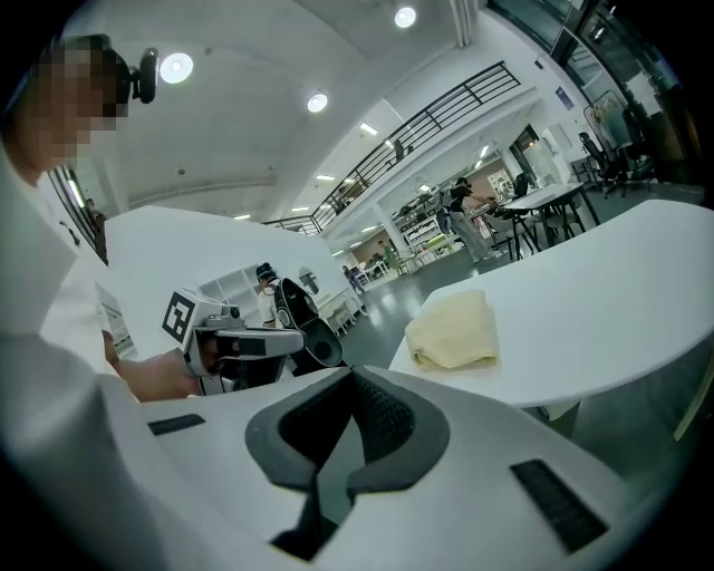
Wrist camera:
| farther item, the spot at pixel 222,221 vs the spot at pixel 414,211 | spot at pixel 414,211 |
| the spot at pixel 367,131 depth from viewpoint (m) | 5.55 |
| the spot at pixel 282,248 camera depth (m) | 3.19 |
